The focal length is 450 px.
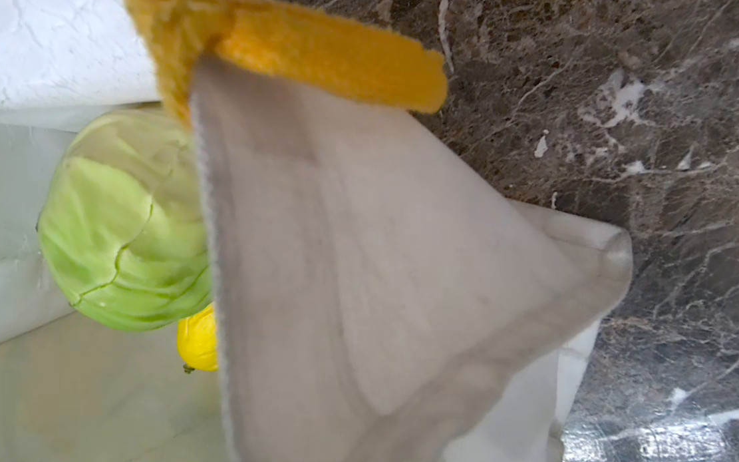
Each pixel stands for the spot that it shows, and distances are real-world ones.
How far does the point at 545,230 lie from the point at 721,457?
0.14 meters

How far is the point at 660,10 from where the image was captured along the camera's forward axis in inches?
9.06

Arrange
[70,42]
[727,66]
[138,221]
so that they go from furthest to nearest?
[727,66] → [138,221] → [70,42]

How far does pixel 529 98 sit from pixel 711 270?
0.12m

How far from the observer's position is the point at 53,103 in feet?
0.58

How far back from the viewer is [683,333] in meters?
0.23

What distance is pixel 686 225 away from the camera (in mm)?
228

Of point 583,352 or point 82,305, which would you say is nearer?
point 82,305

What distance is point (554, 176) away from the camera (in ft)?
0.82

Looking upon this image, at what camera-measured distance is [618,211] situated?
0.785 ft

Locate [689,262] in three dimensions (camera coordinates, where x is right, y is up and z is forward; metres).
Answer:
(0.165, -0.015, 0.228)

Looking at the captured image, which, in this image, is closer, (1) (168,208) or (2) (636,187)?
(1) (168,208)

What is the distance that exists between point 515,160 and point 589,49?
0.224 feet

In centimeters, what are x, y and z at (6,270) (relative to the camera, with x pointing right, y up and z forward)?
(-18.1, -1.8, 22.7)

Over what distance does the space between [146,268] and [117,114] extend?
0.06 m

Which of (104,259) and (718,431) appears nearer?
(104,259)

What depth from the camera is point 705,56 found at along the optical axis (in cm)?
22.3

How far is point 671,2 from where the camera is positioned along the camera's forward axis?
228mm

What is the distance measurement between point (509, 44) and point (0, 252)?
28.8cm

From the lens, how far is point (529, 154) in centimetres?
25.5

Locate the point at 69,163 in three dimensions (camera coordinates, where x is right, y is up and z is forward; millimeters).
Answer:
(-117, 25, 175)

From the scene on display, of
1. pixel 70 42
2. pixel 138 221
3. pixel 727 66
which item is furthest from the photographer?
pixel 727 66

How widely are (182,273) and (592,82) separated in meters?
0.23
